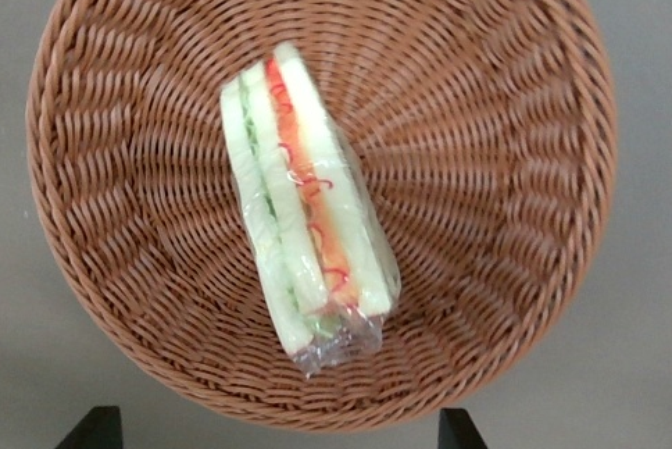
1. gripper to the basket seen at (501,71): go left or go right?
right
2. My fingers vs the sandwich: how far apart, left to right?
right by 0.5 centimetres
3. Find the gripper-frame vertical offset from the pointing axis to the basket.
up by 12.1 centimetres
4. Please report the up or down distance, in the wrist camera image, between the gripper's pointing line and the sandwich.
up by 4.8 centimetres
